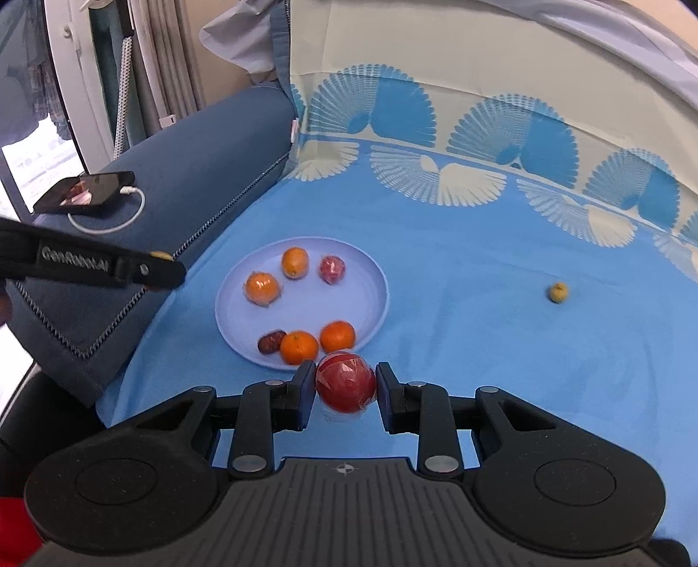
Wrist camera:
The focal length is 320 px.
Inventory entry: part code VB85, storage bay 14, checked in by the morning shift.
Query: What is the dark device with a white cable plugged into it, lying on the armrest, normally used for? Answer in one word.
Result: Communication
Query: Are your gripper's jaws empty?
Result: No, they are holding a round red object.
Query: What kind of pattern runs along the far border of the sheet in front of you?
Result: Fan or shell shapes
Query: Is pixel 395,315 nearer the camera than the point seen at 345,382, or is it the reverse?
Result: The point seen at 345,382
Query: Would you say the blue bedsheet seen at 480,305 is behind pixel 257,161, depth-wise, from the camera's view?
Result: No
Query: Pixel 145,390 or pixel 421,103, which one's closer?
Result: Pixel 145,390
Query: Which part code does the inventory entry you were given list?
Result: VB85
